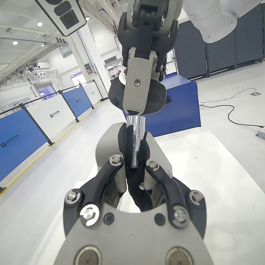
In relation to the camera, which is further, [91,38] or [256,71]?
[91,38]

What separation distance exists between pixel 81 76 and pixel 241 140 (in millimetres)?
6643

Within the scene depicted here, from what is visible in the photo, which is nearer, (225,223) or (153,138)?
(153,138)

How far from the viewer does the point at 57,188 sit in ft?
5.111

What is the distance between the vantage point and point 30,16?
3549mm

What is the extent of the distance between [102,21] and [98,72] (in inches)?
86.64

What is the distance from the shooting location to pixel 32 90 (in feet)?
16.196

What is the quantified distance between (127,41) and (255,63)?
5.173 metres

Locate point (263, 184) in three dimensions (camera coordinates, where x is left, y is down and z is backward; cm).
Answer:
(-94.2, 37.5, -76.3)

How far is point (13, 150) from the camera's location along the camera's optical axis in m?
2.617

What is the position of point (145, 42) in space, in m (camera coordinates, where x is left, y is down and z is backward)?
(-0.010, -0.071, -0.092)

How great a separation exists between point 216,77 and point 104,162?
14.357ft

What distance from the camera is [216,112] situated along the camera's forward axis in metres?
1.816

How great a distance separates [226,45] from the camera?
3.089 metres

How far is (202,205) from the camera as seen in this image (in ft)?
0.214

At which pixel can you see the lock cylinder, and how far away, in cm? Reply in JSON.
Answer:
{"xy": [137, 137], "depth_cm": 11.6}

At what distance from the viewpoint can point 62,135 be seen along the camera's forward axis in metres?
3.724

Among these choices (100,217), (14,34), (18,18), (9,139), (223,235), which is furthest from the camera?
(14,34)
